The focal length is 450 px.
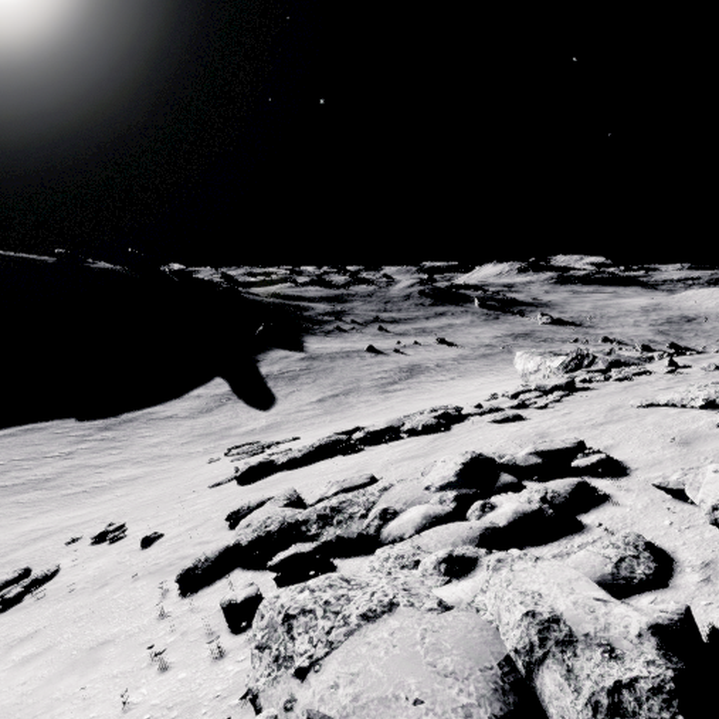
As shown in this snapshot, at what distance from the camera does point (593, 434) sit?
9018 mm

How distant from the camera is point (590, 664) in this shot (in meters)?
2.70

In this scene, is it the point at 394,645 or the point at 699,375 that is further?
the point at 699,375

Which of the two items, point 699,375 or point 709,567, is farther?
point 699,375

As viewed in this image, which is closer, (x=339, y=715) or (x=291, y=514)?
(x=339, y=715)

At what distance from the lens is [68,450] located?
33.5 metres

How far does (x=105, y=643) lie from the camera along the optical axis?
6256 millimetres

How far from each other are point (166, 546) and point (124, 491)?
52.9 feet

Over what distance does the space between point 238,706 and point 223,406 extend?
145 feet

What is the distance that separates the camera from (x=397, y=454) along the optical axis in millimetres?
11920

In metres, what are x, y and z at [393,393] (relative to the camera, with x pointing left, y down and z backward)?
(-3.07, 3.29, -42.14)

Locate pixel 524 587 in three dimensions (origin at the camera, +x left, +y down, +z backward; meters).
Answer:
(-1.25, 1.76, -3.48)

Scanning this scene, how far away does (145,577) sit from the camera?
27.0ft

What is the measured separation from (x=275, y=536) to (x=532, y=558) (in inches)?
183

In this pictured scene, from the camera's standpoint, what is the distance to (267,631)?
13.9 ft

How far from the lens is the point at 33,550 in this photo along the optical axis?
1501cm

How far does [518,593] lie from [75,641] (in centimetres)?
679

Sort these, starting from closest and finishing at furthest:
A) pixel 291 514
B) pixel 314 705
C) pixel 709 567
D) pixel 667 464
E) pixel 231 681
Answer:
pixel 314 705, pixel 709 567, pixel 231 681, pixel 667 464, pixel 291 514

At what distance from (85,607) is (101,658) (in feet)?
7.88

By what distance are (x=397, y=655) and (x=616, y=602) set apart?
61.1 inches

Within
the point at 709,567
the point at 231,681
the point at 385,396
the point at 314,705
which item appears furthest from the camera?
the point at 385,396

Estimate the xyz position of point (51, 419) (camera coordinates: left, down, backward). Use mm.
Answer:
(30394, 5994, -43451)

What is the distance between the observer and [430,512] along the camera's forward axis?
6026 millimetres
